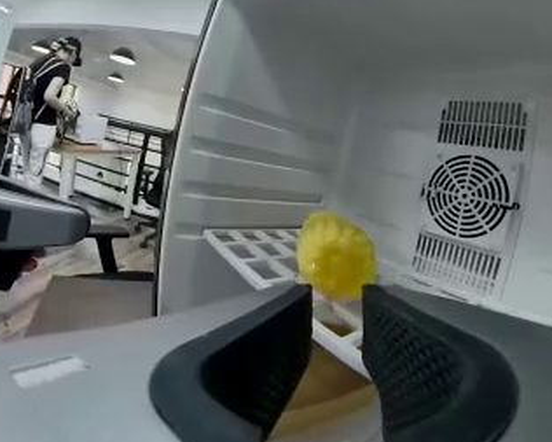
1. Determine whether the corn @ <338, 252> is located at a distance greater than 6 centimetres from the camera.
Yes
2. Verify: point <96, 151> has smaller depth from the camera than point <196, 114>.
No
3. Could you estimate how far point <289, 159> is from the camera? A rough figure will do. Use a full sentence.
Seen from the camera, point <289, 159> lies at a depth of 29 centimetres.
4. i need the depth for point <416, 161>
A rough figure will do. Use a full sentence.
Point <416, 161> lies at roughly 25 centimetres from the camera.
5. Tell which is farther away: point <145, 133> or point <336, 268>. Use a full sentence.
Of the two, point <145, 133> and point <336, 268>, the farther is point <145, 133>.
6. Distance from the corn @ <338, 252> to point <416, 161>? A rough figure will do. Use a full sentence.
The straight-line distance between point <416, 161> and the corn @ <338, 252> is 18 centimetres.
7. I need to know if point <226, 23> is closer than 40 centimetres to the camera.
Yes
